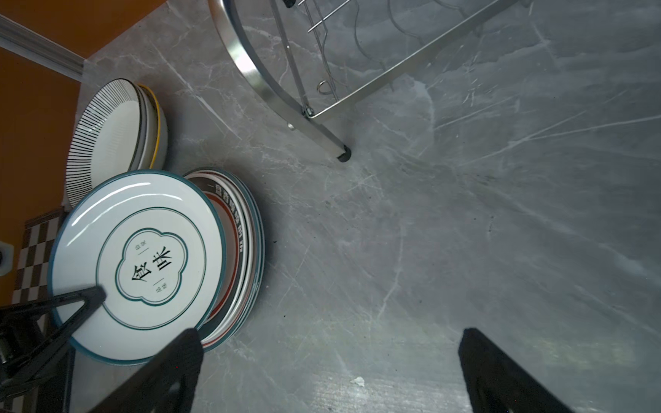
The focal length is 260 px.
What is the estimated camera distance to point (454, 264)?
0.706 feet

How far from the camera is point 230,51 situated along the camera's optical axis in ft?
0.520

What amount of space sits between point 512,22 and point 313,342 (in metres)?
0.333

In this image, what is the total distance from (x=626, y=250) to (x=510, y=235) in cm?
6.6

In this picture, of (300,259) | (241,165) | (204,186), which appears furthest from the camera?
(241,165)

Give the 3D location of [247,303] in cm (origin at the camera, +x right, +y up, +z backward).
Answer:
(-8.5, -9.2, -26.6)

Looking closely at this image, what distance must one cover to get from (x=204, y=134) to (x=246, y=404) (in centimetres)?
32.9

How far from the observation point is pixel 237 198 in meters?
0.286

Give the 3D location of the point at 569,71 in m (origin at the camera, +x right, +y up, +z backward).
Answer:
(0.191, 0.101, -0.197)

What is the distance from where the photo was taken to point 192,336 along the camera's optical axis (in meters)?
0.093

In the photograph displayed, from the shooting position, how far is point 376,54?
27.5cm

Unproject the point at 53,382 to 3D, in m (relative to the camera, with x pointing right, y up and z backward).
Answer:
(-0.427, -0.254, -0.412)

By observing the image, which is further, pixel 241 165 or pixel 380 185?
pixel 241 165

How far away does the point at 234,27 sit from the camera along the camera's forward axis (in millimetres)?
154

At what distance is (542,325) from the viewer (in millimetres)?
185

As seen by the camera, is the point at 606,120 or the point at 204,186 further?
the point at 204,186

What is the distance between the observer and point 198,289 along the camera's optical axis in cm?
28.3

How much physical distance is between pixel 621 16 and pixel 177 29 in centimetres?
59.0

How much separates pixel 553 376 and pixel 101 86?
833mm

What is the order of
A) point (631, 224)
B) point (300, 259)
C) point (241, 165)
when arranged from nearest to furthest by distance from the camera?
point (631, 224)
point (300, 259)
point (241, 165)

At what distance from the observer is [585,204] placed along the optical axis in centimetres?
18.3

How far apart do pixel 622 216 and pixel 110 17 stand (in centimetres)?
85.6

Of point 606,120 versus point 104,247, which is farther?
point 104,247
